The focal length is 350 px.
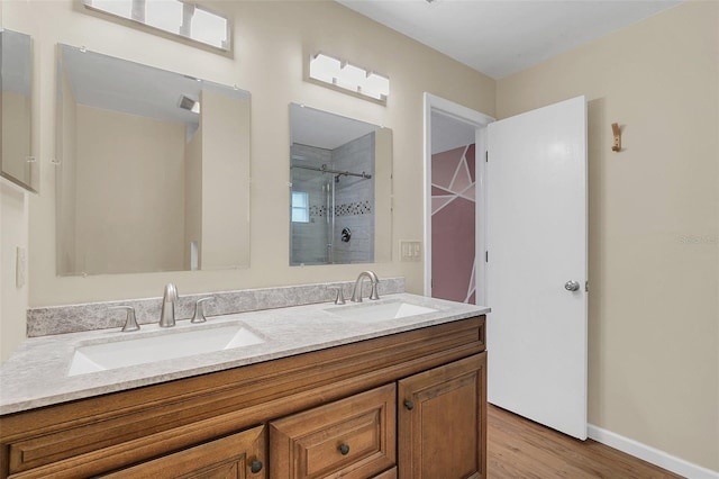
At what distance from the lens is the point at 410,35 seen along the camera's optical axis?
212 cm

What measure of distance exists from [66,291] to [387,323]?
3.61ft

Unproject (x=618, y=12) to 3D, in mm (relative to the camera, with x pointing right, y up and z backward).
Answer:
(1422, 1243, -1919)

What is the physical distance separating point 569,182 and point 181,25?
218 cm

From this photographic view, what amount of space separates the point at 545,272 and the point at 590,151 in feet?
2.67

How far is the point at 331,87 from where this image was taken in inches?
70.9

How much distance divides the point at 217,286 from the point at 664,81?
2529mm

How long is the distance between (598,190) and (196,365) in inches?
93.1

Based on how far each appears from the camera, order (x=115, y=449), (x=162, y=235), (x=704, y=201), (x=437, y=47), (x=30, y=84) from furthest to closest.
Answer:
1. (x=437, y=47)
2. (x=704, y=201)
3. (x=162, y=235)
4. (x=30, y=84)
5. (x=115, y=449)

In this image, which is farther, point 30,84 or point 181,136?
point 181,136

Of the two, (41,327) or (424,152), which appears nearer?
(41,327)

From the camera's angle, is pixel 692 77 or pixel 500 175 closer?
pixel 692 77

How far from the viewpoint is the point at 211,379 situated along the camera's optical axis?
85 centimetres

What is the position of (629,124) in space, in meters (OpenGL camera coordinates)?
(1.57, 0.67, -2.03)

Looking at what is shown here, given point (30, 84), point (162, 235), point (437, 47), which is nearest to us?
point (30, 84)

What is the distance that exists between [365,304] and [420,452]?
2.15 ft

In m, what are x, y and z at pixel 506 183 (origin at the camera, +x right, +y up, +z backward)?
(1.04, 0.40, -2.48)

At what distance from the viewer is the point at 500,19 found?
1962 mm

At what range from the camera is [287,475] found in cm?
96

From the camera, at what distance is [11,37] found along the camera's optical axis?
34.3 inches

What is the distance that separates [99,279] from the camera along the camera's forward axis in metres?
1.24

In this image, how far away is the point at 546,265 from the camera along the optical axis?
2.24 m

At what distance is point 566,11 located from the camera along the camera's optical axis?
1.90m
